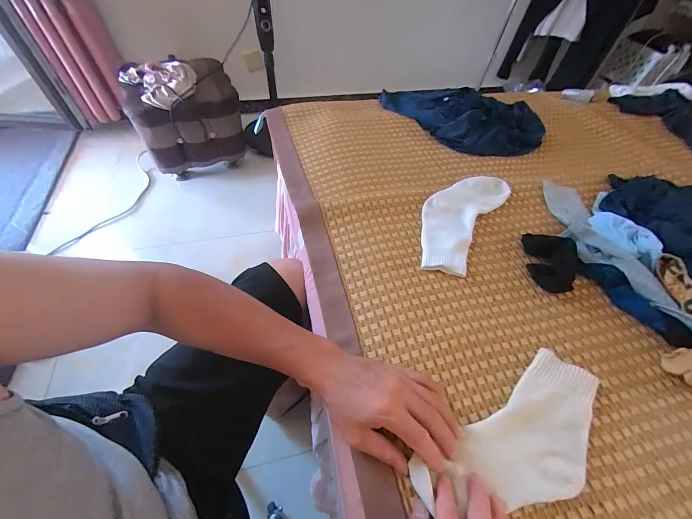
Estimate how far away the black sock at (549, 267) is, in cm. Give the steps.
Opposite edges: (550, 235), (550, 293)
True size: about 9.4 cm
Size in the image = 293 - 235 = 58 px
Focal length: about 300 px
Distance from the camera = focal length * true size / size in the image = 300 * 9.4 / 58 = 48.6 cm
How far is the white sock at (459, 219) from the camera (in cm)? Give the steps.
Opposite edges: (479, 175), (427, 270)
True size: about 19.8 cm
Size in the image = sqrt((479 - 427)^2 + (270 - 175)^2) = 108 px
Distance from the camera = focal length * true size / size in the image = 300 * 19.8 / 108 = 55.0 cm
